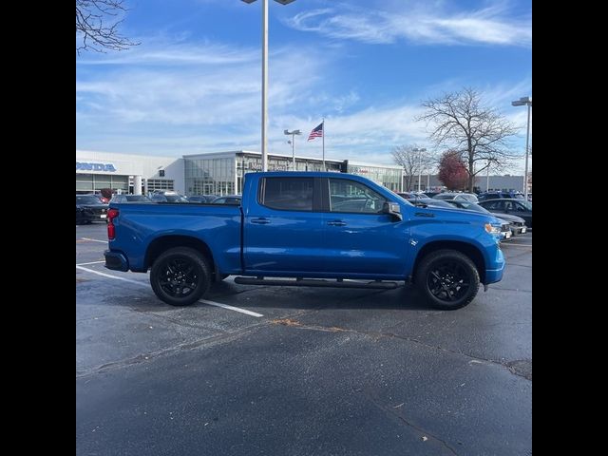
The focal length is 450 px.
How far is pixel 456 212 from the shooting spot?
646 cm

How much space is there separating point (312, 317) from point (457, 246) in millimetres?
2318

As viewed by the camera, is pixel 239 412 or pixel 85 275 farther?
pixel 85 275

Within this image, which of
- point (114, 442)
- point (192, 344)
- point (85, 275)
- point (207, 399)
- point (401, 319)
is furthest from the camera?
point (85, 275)

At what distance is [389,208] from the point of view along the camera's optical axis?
6270 mm

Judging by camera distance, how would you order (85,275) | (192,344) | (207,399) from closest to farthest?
(207,399), (192,344), (85,275)

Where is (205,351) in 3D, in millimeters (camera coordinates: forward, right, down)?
(4844, -1051, 1315)

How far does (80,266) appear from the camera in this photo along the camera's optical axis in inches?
418

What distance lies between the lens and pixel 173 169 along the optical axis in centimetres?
6844

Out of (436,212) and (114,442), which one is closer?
(114,442)

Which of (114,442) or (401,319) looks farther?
(401,319)

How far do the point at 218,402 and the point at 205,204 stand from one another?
3.70m

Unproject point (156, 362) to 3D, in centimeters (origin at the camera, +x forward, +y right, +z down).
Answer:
(453, -148, 134)

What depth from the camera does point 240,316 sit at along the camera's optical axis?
6.20m

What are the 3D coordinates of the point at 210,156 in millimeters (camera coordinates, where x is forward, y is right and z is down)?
(66188, -13666, -10475)

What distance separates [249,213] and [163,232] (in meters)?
1.28

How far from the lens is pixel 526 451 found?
115 inches

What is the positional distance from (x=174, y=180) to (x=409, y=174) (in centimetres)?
3507

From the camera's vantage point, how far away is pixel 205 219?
656cm

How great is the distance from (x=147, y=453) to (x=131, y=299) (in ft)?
15.5

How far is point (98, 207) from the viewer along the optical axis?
80.8 ft

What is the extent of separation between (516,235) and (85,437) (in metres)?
16.3

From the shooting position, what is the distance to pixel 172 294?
6.72 meters
